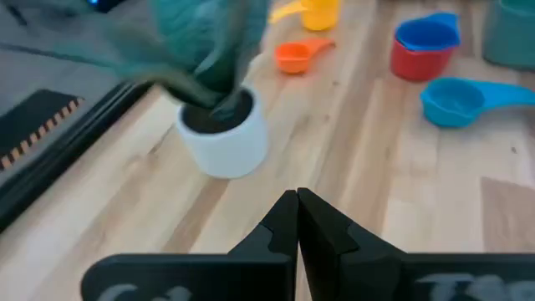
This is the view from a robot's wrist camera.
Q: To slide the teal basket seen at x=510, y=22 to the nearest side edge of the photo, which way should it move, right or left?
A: right
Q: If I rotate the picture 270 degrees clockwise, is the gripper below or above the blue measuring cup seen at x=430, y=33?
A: below
